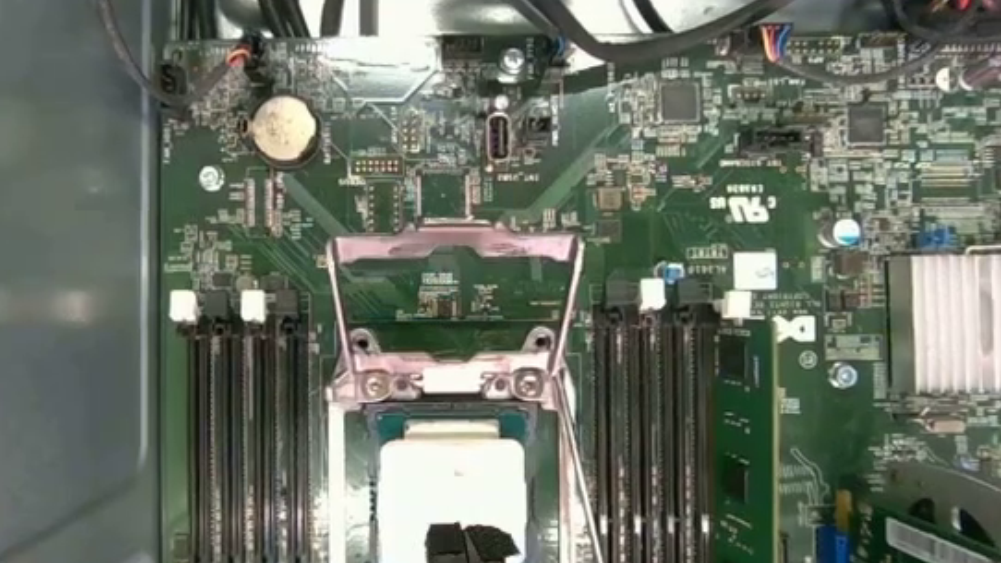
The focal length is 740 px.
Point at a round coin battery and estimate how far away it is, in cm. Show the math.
Position in the image: (281, 128)
Opposite edges: (264, 101), (305, 162)
Span in pixels = sqrt((305 - 264)**2 + (162 - 101)**2) = 73 px
True span ~ 2.3 cm
Distance from the camera = focal length * true span / span in pixels = 740 * 2.3 / 73 = 23.3 cm
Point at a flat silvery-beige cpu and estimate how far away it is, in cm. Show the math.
Position in the image: (453, 480)
Opposite edges: (377, 503), (527, 503)
Span in pixels = 527 - 377 = 150 px
True span ~ 4.4 cm
Distance from the camera = focal length * true span / span in pixels = 740 * 4.4 / 150 = 21.7 cm
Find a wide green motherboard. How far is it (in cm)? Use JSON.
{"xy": [721, 141], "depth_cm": 22.8}
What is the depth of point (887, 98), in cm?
22.7
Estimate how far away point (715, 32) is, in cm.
22.0
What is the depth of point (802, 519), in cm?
22.4
